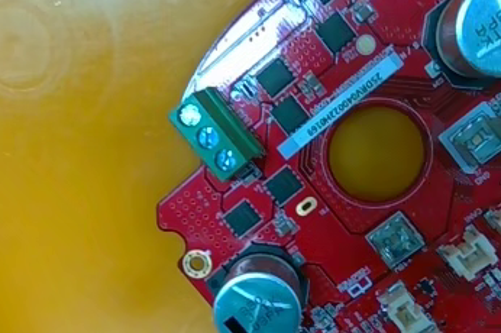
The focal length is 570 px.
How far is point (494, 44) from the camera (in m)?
0.088
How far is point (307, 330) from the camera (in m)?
0.120
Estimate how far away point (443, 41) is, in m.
0.096
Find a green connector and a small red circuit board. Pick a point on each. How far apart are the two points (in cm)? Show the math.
Green connector: at (206, 120), depth ≈ 9.8 cm
Small red circuit board: at (340, 310), depth ≈ 11.8 cm
Difference in the image plane ≈ 4.4 cm
Depth difference = 11.8 - 9.8 = 2.0 cm
Straight-line distance = √(difference in the image plane² + depth difference²) = √(4.4² + 2.0²) = 4.8 cm
